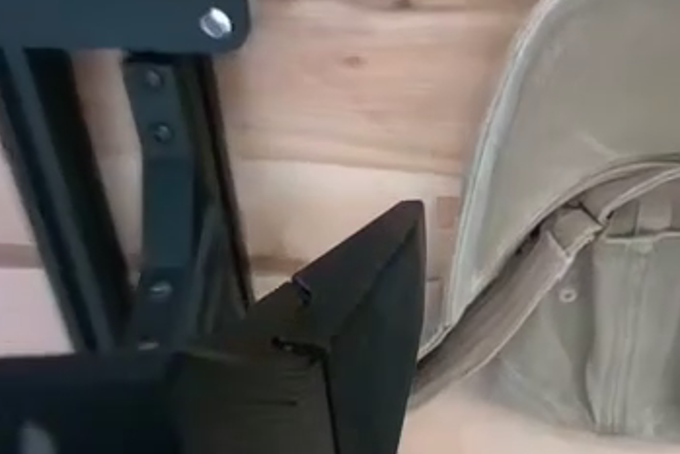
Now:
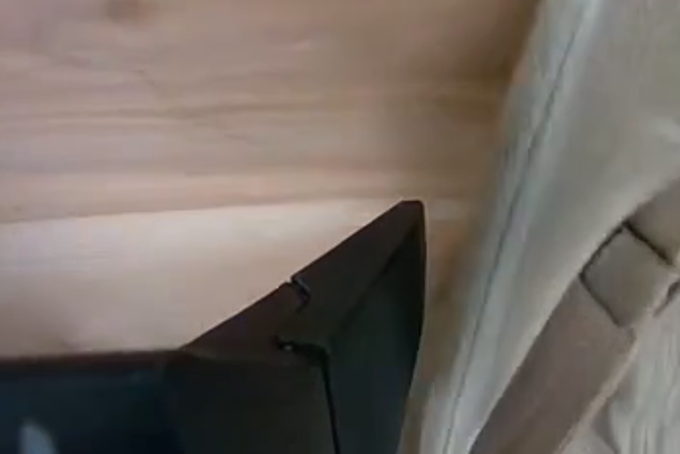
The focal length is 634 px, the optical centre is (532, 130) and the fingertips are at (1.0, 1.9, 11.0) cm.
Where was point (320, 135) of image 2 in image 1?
[424, 132]
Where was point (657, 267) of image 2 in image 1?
[589, 222]
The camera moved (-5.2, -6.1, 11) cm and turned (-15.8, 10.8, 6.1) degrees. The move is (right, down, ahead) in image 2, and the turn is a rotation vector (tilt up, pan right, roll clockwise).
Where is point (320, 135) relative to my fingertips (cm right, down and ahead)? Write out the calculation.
Same point in image 1: (424, 132)
Lens distortion: small
Corrected for the turn = (424, 132) rotated by (15.8, -10.8, -6.1) degrees = (279, -33)
Parallax in y = -33 − 135 = -168 px
Pixels from centre = -33 − 130 = -163 px
Depth = (focal length × move down − pixels from centre × move ahead) ÷ parallax = (634 × (-6.1) − (-163) × 11) ÷ (-168) = (-3867.4 − (-1793)) ÷ (-168) = -2074.4 ÷ (-168) = 12.3 cm
Right of the camera = (x − centre x) × depth ÷ focal length = (320 − 532) × 12.3 ÷ 634 = -4.1 cm
Down from the camera = (y − centre y) × depth ÷ focal length = (135 − 130) × 12.3 ÷ 634 = 0.1 cm
From the fingertips = (right, down, depth) − fingertips = (-4.1, 0.1, 12.3) − (1.0, 1.9, 11.0) = (-5.1, -1.8, 1.3) cm
Between the fingers? no
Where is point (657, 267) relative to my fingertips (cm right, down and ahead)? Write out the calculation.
Same point in image 1: (589, 222)
Lens distortion: small
Corrected for the turn = (589, 222) rotated by (15.8, -10.8, -6.1) degrees = (469, 46)
Parallax in y = 46 − 267 = -221 px
Pixels from centre = 46 − 130 = -84 px
Depth = (focal length × move down − pixels from centre × move ahead) ÷ parallax = (634 × (-6.1) − (-84) × 11) ÷ (-221) = (-3867.4 − (-924)) ÷ (-221) = -2943.4 ÷ (-221) = 13.3 cm
Right of the camera = (x − centre x) × depth ÷ focal length = (657 − 532) × 13.3 ÷ 634 = 2.6 cm
Down from the camera = (y − centre y) × depth ÷ focal length = (267 − 130) × 13.3 ÷ 634 = 2.9 cm
From the fingertips = (right, down, depth) − fingertips = (2.6, 2.9, 13.3) − (1.0, 1.9, 11.0) = (1.6, 1.0, 2.3) cm
Between the fingers? no
